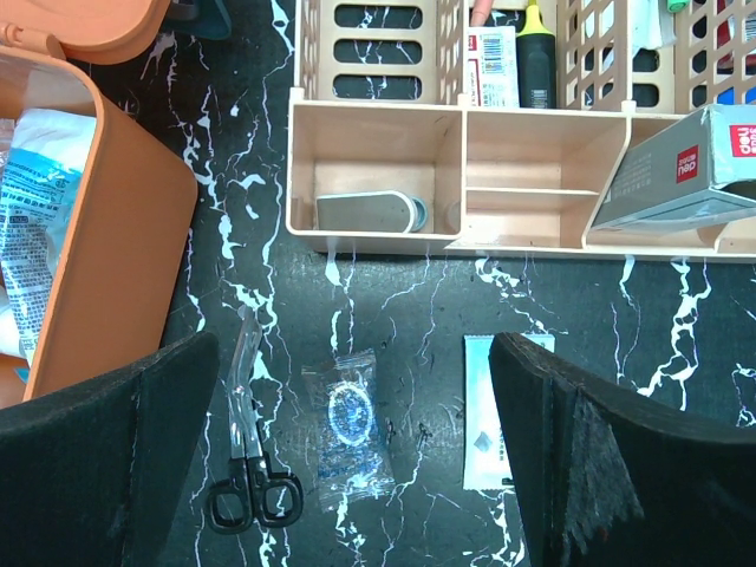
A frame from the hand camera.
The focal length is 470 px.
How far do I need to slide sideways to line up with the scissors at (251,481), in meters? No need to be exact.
Best guess: 0.07 meters left.

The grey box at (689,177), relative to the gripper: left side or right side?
Right, no doubt.

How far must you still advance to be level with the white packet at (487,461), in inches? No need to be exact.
1 inch in the pointing direction.

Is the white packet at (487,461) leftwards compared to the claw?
nope

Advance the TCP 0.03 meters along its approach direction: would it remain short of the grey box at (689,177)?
yep

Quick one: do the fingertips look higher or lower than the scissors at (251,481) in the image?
In the image, the fingertips appear higher than the scissors at (251,481).

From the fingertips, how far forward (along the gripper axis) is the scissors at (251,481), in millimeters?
About 13 millimeters along the axis.

